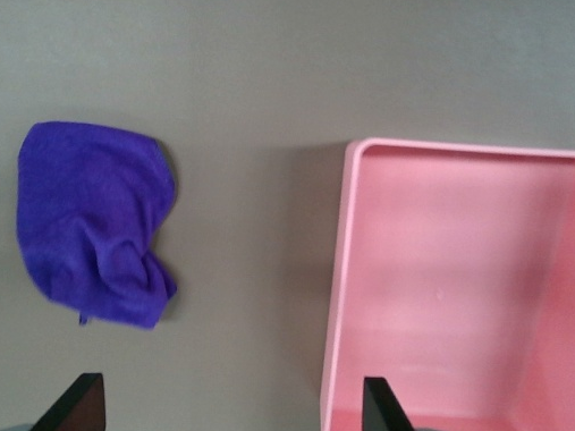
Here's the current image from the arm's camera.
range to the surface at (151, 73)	0.402 m.
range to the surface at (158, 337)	0.472 m.
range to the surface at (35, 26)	0.388 m.
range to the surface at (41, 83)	0.401 m.
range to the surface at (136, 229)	0.414 m.
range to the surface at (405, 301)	0.463 m.
